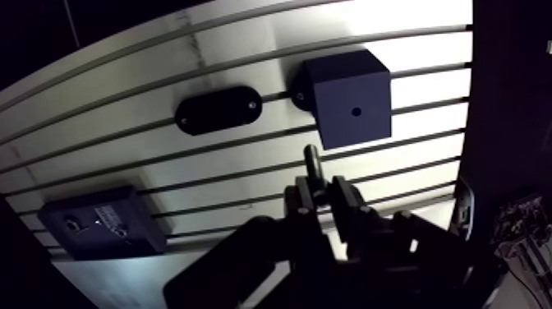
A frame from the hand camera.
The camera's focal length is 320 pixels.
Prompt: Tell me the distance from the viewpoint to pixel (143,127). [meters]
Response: 0.385

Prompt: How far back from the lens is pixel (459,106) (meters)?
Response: 0.365

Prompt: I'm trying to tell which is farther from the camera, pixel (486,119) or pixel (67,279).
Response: pixel (486,119)

